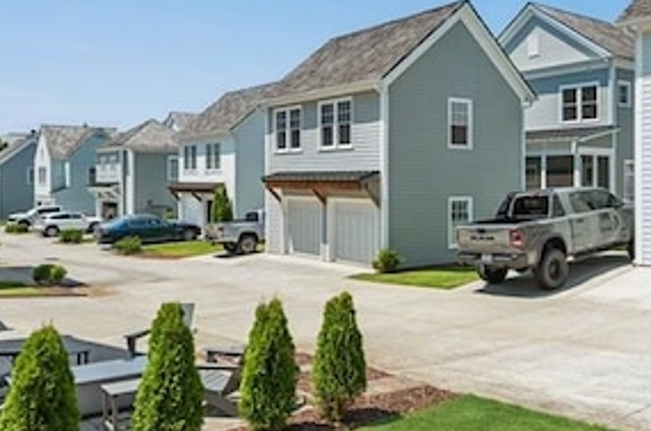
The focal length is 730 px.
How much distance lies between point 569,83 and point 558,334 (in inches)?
826

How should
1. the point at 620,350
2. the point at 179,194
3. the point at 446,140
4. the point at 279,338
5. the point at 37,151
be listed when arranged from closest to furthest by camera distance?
1. the point at 279,338
2. the point at 620,350
3. the point at 446,140
4. the point at 179,194
5. the point at 37,151

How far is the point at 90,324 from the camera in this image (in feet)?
50.0

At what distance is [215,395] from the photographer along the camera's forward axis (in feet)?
27.7

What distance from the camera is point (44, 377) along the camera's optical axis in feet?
20.6

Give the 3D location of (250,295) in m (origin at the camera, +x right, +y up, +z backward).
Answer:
(-1.82, -2.02, -19.20)

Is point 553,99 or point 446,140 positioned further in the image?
point 553,99

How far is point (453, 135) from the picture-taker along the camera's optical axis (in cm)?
2544

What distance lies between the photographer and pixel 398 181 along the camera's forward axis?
24.1 metres

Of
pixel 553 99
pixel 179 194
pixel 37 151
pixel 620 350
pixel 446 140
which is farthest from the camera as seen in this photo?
pixel 37 151

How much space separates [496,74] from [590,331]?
15.8 meters

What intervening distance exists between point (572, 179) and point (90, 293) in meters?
19.5

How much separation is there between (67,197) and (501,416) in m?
59.6

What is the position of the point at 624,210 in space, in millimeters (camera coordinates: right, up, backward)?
(8645, 125, -20019)

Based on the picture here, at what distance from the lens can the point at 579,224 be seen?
18370 millimetres

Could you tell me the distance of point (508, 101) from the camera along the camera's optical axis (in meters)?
26.8

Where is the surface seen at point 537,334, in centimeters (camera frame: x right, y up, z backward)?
(374, -207, -1243)

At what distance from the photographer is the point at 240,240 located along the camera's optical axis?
31878 millimetres

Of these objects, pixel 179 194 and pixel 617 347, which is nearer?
pixel 617 347

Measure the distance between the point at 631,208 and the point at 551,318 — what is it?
26.9ft

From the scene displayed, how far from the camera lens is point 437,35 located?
2448 centimetres

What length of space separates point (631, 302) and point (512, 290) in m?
3.15

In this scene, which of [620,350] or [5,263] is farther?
[5,263]
